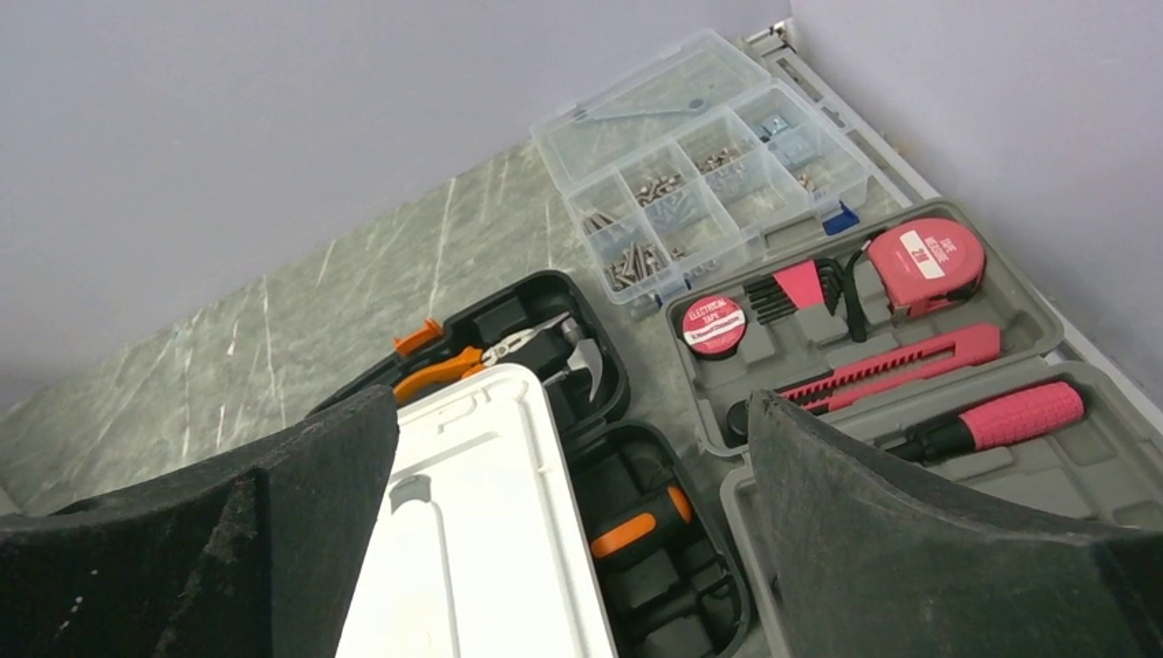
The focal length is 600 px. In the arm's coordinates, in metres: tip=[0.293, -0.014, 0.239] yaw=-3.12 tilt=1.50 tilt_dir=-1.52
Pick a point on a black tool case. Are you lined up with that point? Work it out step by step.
Black tool case: pixel (685, 583)
Going straight down, the gripper lands at: (730, 585)
Offset right in the picture ≈ -0.025 m
Offset up in the picture ≈ 0.003 m
Picture right, in the arm's axes = (cos(yaw), sin(yaw)) = (cos(-3.12), sin(-3.12)) = (-1.000, -0.022)
Picture up, in the arm's axes = (-sin(yaw), cos(yaw)) = (0.022, -1.000)
Move = offset right × picture right + offset up × picture up = -0.025 × (-1.000, -0.022) + 0.003 × (0.022, -1.000) = (0.025, -0.002) m
Goal = tip + move = (0.293, -0.014) + (0.025, -0.002) = (0.318, -0.016) m
Distance to move = √(0.025² + (-0.002)²) = 0.025 m
Lined up (within 0.02 m)? 0.025 ≥ 0.02, so no
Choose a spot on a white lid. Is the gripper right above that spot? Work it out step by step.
White lid: pixel (477, 583)
Going straight down, the gripper lands at: (730, 585)
Offset right in the picture ≈ -0.140 m
Offset up in the picture ≈ 0.007 m
Picture right, in the arm's axes = (cos(yaw), sin(yaw)) = (cos(-3.12), sin(-3.12)) = (-1.000, -0.022)
Picture up, in the arm's axes = (-sin(yaw), cos(yaw)) = (0.022, -1.000)
Move = offset right × picture right + offset up × picture up = -0.140 × (-1.000, -0.022) + 0.007 × (0.022, -1.000) = (0.140, -0.004) m
Goal = tip + move = (0.293, -0.014) + (0.140, -0.004) = (0.433, -0.018) m
Distance to move = √(0.140² + (-0.004)²) = 0.140 m
Lined up (within 0.02 m)? 0.140 ≥ 0.02, so no
